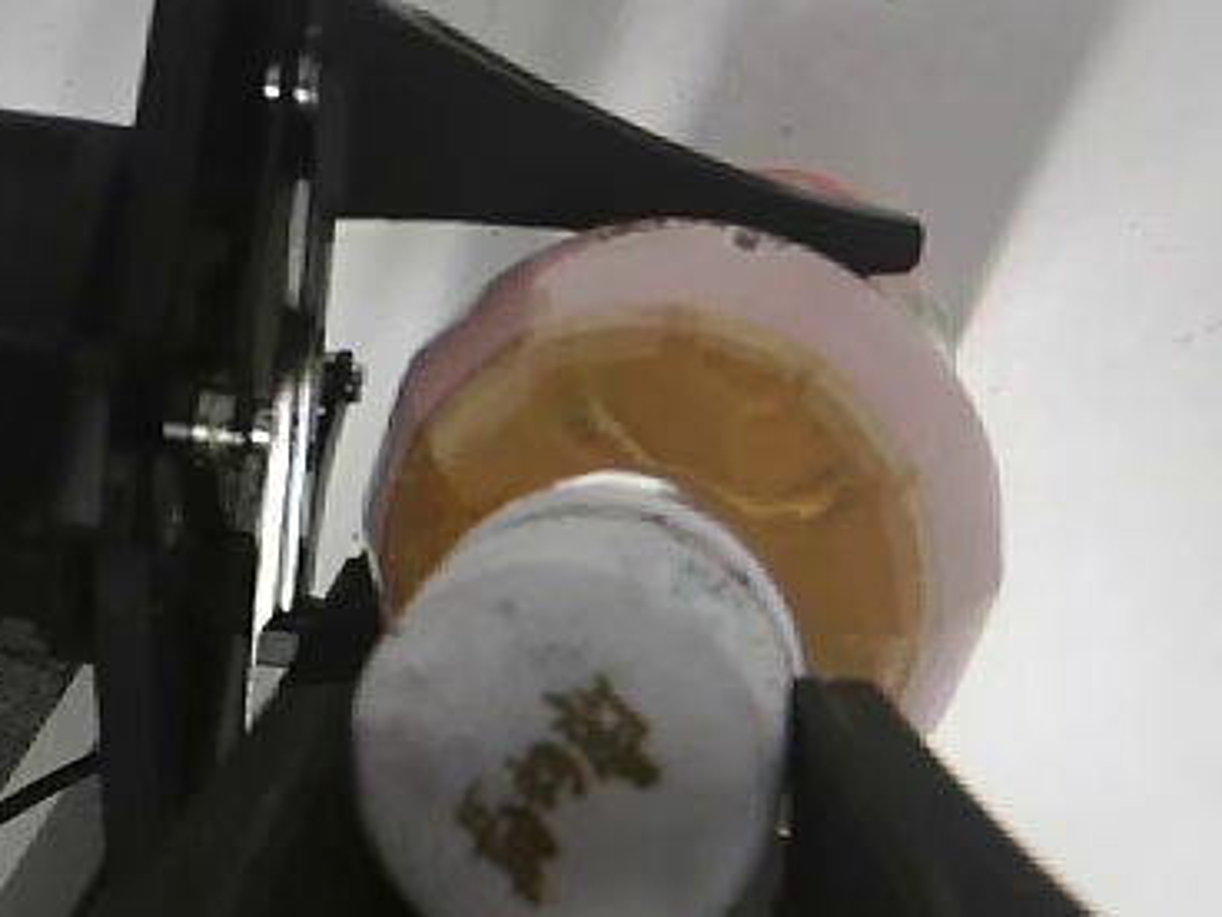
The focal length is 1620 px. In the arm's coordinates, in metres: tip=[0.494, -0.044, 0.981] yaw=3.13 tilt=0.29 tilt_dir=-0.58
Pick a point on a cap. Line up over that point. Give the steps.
Cap: pixel (579, 765)
Where the gripper would land: (580, 809)
Gap right in the image ≈ 0.004 m
Gap up in the image ≈ 0.011 m
Image right, in the arm's axes = (cos(yaw), sin(yaw)) = (cos(3.13), sin(3.13)) = (-1.000, 0.012)
Image up, in the arm's axes = (-sin(yaw), cos(yaw)) = (-0.012, -1.000)
Move = gap right × image right + gap up × image up = 0.004 × (-1.000, 0.012) + 0.011 × (-0.012, -1.000) = (-0.004, -0.011) m
Goal = tip + move = (0.494, -0.044) + (-0.004, -0.011) = (0.490, -0.055) m
Distance to move = √((-0.004)² + (-0.011)²) = 0.012 m
Lined up already (within 0.02 m)? 0.012 < 0.02, so yes
